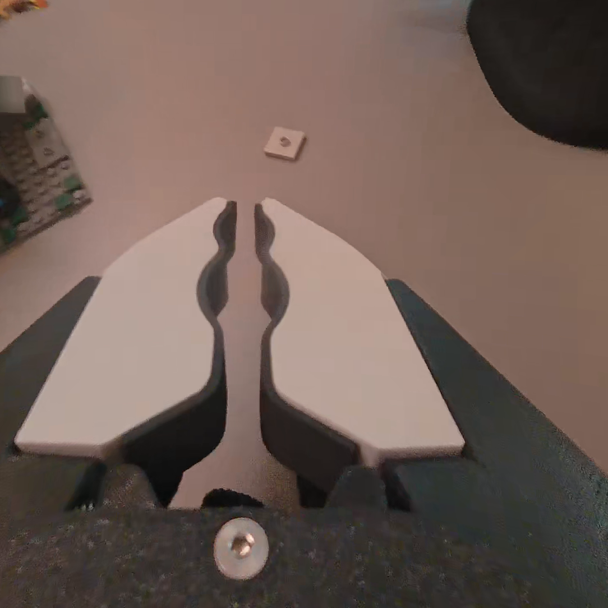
pixel 597,148 z-depth:
203 millimetres
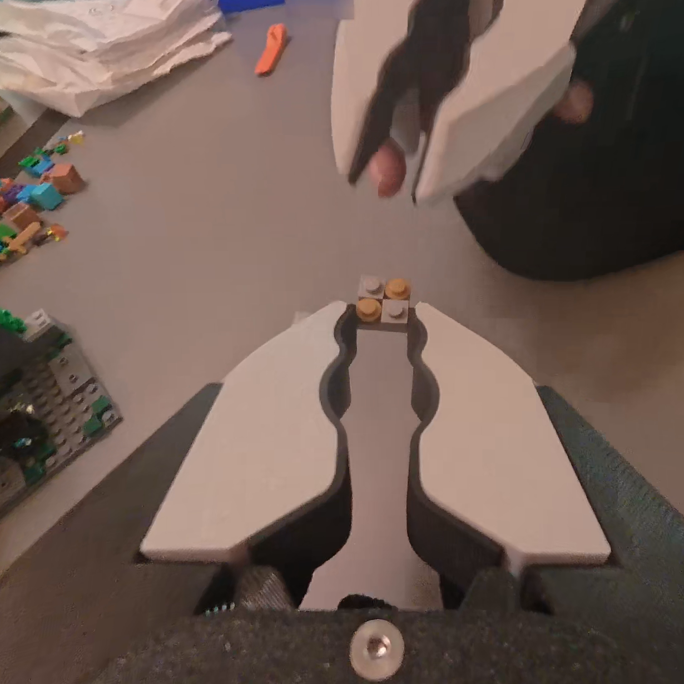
the small dark square plate at 382,300 z-depth:
136 millimetres
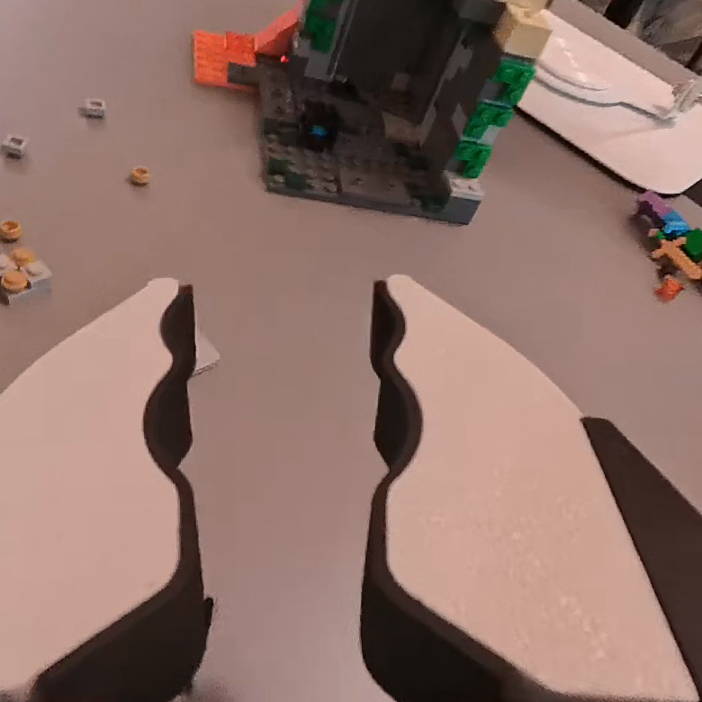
pixel 66,253 z-depth:
248 millimetres
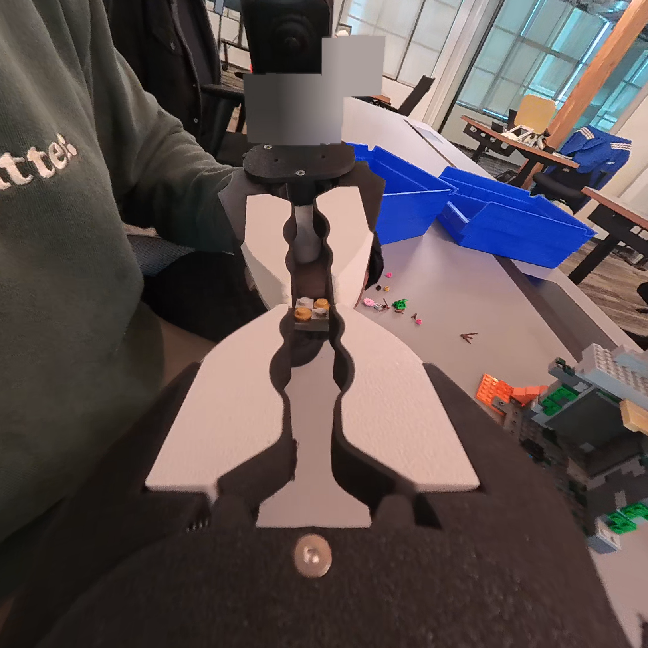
the grey table at 468,307 z-depth:
508 millimetres
